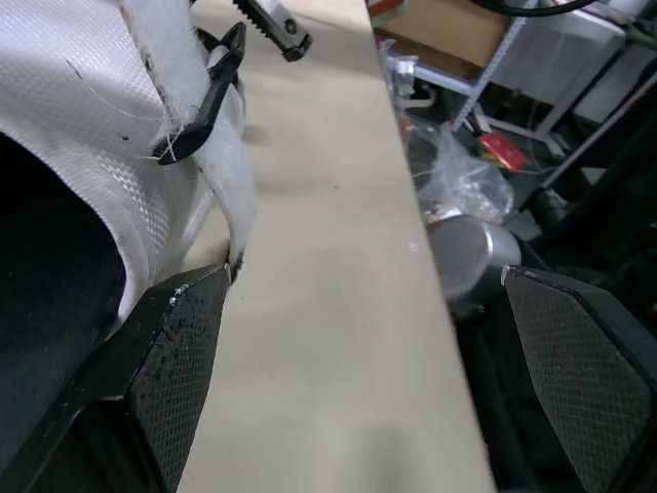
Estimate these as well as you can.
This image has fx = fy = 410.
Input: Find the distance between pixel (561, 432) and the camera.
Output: 7.7 centimeters
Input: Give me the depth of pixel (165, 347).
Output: 6.6 centimeters
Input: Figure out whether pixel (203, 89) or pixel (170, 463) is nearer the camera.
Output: Pixel (170, 463)
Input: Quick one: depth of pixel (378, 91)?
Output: 25.3 centimeters
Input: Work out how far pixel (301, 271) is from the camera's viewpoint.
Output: 15.0 centimeters
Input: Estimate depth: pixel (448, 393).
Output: 13.5 centimeters
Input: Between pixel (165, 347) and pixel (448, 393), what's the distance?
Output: 10.2 centimeters
